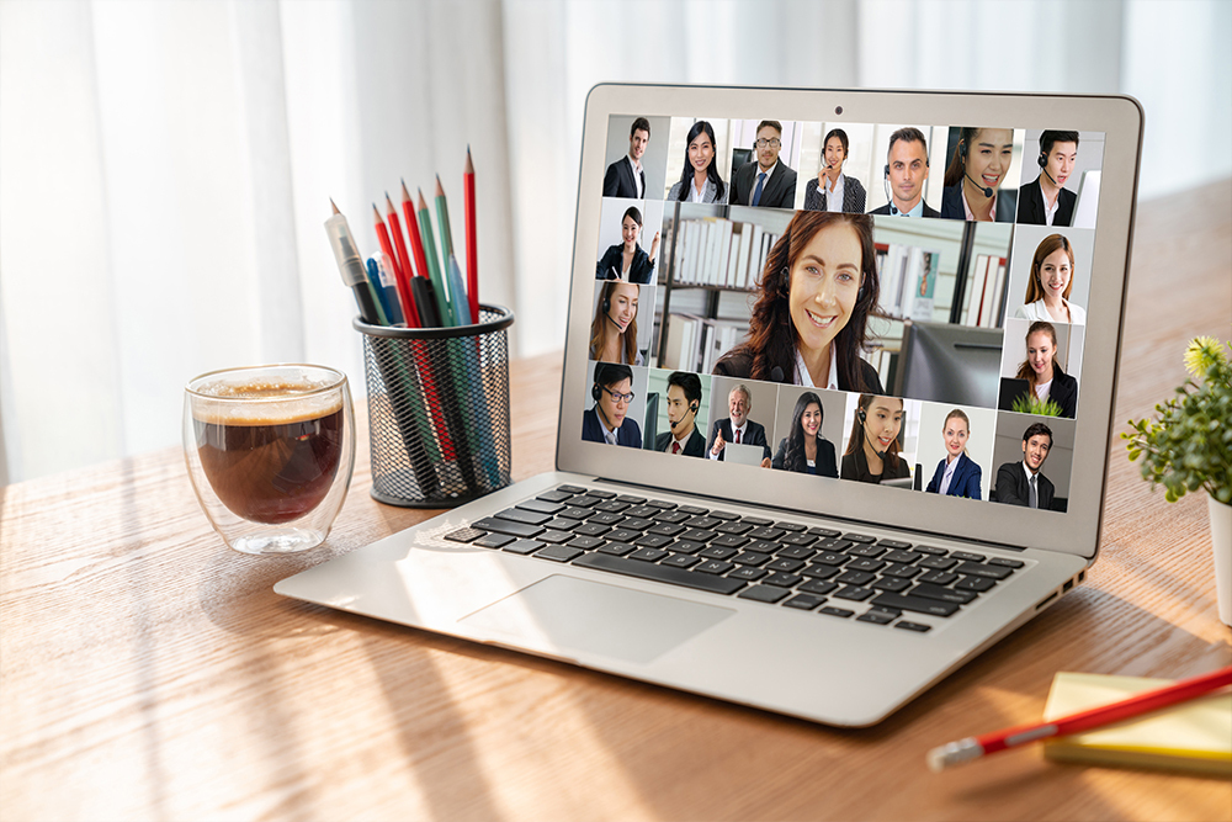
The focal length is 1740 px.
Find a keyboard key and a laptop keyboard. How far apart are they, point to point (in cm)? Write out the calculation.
Keyboard key: at (659, 573), depth: about 80.5 cm
Laptop keyboard: at (745, 555), depth: about 82.0 cm
Difference in the image plane: about 4.2 cm
Depth difference = 82.0 - 80.5 = 1.5 cm
Total distance = sqrt(difference in the image plane^2 + depth difference^2) = sqrt(4.2^2 + 1.5^2) = 4.5 cm
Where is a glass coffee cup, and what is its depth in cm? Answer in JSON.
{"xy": [270, 454], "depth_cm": 85.4}
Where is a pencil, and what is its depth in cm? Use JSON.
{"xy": [471, 239], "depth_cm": 96.9}
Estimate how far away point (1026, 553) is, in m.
0.816
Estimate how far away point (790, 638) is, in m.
0.737
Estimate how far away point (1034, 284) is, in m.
0.826
